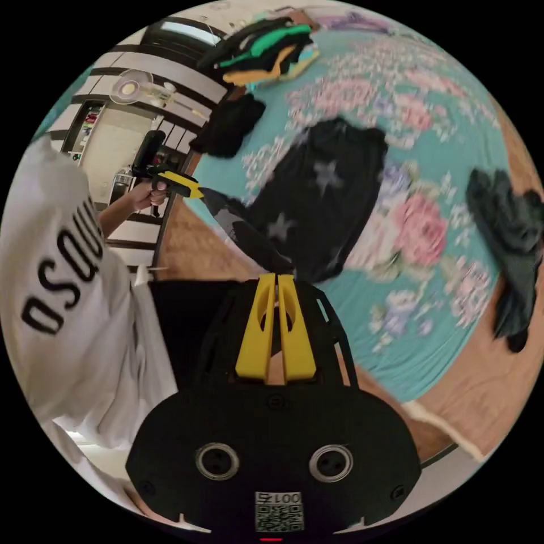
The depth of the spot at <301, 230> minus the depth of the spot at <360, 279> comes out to seven centimetres.
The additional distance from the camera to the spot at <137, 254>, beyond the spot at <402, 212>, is two hundred fourteen centimetres.
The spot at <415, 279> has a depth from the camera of twenty-four centimetres.
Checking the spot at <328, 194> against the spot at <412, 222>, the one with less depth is the spot at <412, 222>.
